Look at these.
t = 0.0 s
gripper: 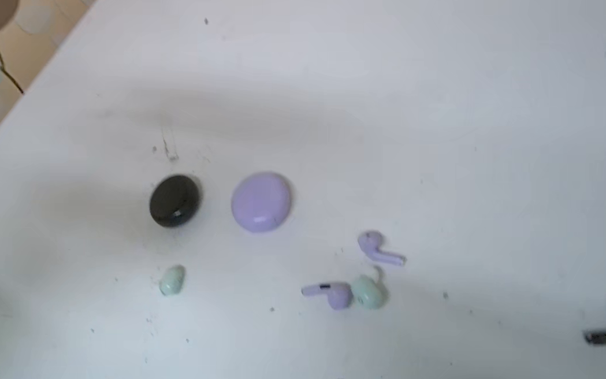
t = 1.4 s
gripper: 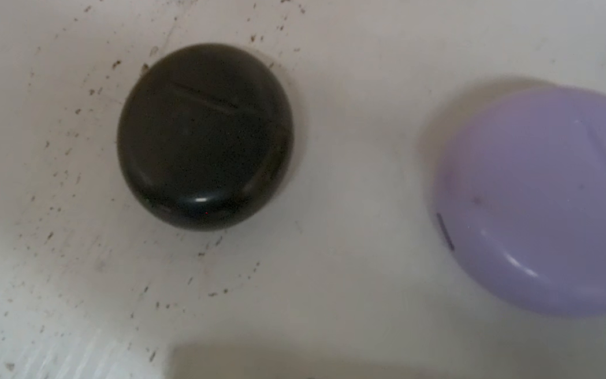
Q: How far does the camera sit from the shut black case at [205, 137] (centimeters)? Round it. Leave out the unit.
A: 10
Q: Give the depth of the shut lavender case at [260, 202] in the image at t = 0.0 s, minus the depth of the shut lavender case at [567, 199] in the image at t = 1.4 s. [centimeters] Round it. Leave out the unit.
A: 22
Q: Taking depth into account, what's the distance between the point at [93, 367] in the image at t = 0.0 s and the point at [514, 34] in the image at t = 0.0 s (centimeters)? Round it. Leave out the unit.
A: 44
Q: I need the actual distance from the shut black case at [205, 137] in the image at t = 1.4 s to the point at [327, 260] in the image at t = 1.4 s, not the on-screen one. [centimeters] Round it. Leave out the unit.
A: 5
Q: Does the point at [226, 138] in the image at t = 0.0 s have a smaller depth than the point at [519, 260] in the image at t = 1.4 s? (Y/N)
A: N
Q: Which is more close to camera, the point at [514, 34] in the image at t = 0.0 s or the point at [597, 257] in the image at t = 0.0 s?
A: point at [597, 257] in the image at t = 0.0 s
